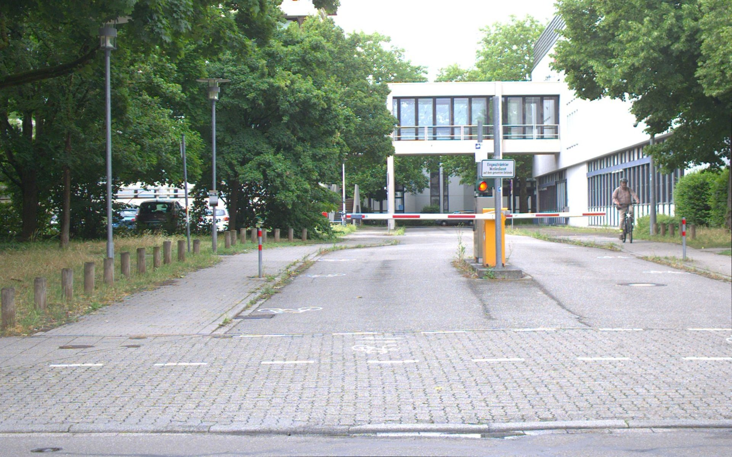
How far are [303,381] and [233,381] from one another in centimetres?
64

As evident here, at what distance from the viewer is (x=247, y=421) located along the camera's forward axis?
31.8 feet

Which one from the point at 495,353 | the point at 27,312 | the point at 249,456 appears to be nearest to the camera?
the point at 249,456

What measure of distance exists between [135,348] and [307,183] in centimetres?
2919

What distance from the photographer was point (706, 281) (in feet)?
72.6

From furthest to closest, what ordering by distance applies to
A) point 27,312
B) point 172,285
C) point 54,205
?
point 54,205, point 172,285, point 27,312

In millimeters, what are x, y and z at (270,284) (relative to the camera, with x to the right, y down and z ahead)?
(-1588, 1019, 22175)

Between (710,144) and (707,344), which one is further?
(710,144)

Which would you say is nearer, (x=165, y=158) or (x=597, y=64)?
(x=597, y=64)

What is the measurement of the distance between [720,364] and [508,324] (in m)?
3.54

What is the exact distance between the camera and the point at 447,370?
11.9 meters

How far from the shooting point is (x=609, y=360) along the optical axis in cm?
1246

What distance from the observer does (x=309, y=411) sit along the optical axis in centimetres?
1012

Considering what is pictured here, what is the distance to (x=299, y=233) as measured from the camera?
4304 centimetres

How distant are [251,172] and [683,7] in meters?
15.0

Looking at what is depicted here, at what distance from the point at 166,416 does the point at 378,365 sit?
10.2 ft

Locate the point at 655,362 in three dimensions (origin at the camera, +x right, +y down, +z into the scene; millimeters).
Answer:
(2780, 1313, 12462)

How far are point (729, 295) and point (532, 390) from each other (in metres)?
9.46

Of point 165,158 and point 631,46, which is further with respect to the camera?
point 165,158

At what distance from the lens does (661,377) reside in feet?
37.5

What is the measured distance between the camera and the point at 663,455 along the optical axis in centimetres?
827

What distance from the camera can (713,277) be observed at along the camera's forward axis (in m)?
23.3

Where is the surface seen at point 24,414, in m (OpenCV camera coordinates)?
(-2.60, 1.45, 10.04)
